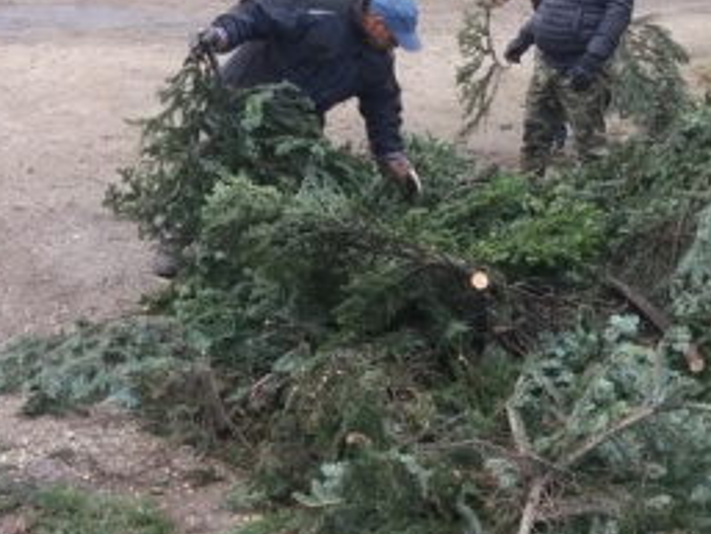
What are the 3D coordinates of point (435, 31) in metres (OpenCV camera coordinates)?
(0.73, -2.15, 15.50)

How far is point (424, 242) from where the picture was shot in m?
5.94

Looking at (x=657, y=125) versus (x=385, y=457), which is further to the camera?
(x=657, y=125)

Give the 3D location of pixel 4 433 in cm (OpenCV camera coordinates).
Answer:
(-116, 55, 574)

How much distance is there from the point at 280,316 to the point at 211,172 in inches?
36.7

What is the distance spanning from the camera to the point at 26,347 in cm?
644

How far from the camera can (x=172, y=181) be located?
22.6 ft

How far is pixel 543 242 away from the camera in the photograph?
20.1ft

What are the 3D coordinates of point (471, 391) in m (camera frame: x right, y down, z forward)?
(0.38, 0.40, 5.54)

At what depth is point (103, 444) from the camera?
18.7 ft

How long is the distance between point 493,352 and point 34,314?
7.11 feet

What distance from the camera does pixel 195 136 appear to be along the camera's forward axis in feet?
22.4

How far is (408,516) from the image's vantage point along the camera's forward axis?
15.9 ft

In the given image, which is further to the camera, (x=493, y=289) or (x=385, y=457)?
(x=493, y=289)

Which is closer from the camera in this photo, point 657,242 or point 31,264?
point 657,242

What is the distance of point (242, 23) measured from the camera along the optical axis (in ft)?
22.3

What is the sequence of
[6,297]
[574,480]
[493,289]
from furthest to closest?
[6,297], [493,289], [574,480]

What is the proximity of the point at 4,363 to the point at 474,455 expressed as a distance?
208 cm

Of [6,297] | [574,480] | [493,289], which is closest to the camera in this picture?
[574,480]

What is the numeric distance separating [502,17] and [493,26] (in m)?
0.59

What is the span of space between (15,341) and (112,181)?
253 centimetres

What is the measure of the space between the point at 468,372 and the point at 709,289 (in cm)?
89

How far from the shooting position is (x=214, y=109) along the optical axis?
6.81 meters
